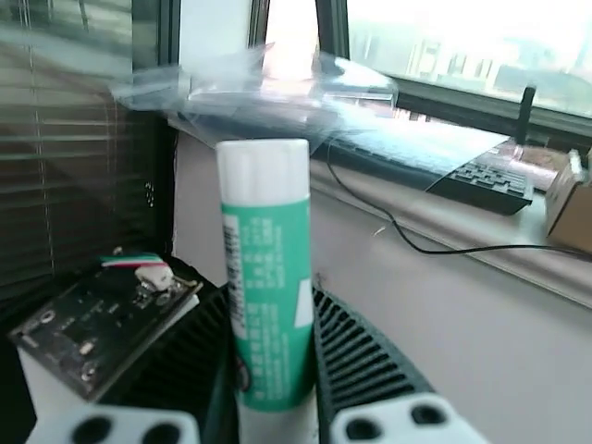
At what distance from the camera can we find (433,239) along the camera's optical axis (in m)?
0.387

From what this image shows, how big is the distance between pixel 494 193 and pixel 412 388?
0.344 m

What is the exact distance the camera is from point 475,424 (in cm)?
43.6

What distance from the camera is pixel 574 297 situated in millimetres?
333

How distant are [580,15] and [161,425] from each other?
770 millimetres

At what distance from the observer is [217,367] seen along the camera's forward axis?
0.094 meters

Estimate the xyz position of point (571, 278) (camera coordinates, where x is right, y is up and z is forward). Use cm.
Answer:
(21.6, -4.8, 32.8)

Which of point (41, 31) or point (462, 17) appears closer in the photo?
point (41, 31)

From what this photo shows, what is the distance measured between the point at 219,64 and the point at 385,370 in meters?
0.543

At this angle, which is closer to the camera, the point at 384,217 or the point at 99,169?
the point at 384,217

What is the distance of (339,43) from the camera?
731 mm

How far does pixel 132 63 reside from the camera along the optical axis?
534 mm

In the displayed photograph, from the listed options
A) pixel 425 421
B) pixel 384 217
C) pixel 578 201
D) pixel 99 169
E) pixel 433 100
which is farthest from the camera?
pixel 433 100

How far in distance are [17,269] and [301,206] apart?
22.04 inches

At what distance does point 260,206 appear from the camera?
93mm

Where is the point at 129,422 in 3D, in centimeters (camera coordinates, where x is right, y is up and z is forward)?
(-2.9, -3.6, 7.4)

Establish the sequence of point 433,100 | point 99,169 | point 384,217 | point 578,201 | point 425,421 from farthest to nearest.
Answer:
point 433,100 > point 99,169 > point 384,217 > point 578,201 > point 425,421

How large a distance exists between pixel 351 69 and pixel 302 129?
0.681ft

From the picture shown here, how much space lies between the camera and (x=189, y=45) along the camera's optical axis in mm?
570

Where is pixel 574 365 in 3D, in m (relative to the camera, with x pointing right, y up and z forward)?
(0.243, -0.129, 0.363)

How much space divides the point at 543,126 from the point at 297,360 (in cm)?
65.5

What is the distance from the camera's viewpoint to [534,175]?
439 mm

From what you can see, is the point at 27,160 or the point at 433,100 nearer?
the point at 27,160
